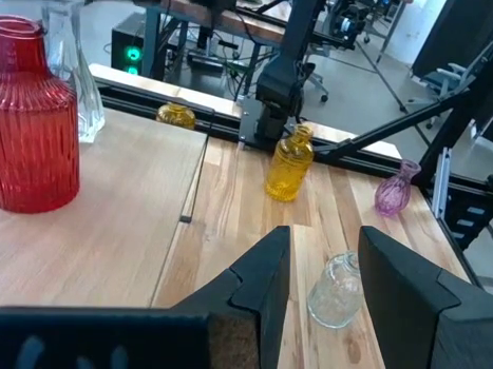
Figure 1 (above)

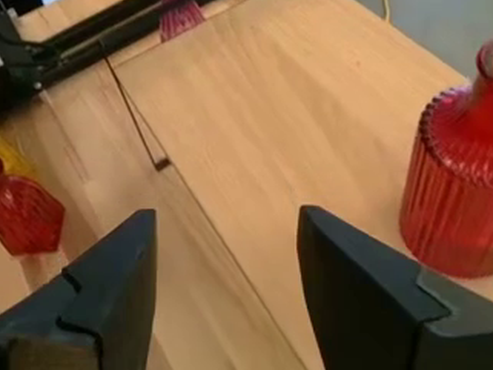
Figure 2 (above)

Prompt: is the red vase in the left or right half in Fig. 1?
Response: Left.

